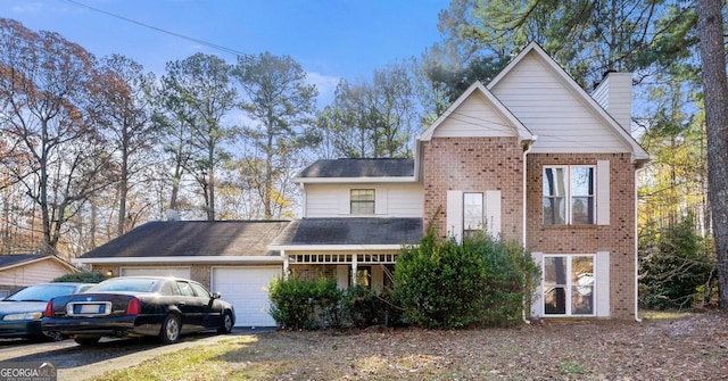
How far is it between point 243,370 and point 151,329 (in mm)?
3081

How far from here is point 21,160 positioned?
25.5 metres

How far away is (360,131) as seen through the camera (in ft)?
99.6

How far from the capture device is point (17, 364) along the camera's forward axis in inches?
263

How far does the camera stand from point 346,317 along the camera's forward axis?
1271cm

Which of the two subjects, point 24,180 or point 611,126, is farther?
point 24,180

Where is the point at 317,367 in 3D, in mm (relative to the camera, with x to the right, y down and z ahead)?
(-624, 2403, 7074)

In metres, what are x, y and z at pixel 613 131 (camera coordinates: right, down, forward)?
(6.84, -1.62, 14.32)

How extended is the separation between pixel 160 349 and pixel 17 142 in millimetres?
21870

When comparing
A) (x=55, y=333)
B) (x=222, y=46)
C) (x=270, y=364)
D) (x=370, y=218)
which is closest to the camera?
(x=270, y=364)

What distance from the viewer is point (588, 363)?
282 inches

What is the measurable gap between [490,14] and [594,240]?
7.95 meters

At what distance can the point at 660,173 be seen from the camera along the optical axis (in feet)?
86.5

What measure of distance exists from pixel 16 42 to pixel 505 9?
73.0 feet

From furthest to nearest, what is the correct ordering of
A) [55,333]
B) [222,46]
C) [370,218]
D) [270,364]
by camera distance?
[370,218] → [222,46] → [55,333] → [270,364]

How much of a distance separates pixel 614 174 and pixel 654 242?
6420mm

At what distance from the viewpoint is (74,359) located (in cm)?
764

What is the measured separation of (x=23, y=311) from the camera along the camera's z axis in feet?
34.5

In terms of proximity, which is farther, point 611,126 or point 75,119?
point 75,119

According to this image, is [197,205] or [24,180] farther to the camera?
[197,205]

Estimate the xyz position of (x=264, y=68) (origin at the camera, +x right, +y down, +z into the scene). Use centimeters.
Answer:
(-575, -704, 3020)

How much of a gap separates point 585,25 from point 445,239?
849 cm

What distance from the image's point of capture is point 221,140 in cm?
2958
